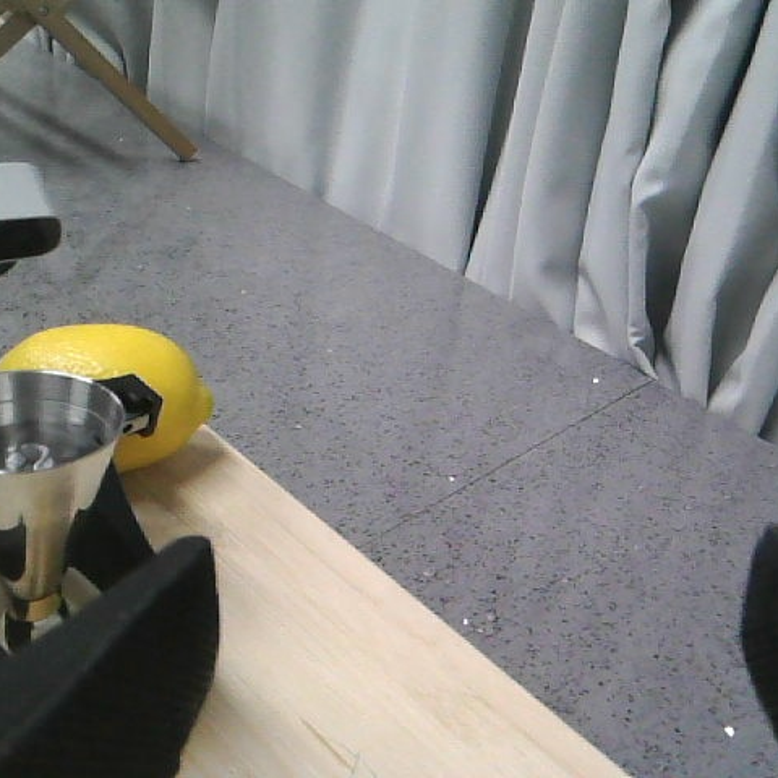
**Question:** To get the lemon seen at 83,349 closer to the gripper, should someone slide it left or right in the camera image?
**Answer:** right

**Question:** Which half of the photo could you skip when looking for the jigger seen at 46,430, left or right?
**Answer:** right

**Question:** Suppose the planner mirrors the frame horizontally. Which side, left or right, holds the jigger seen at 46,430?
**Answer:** right

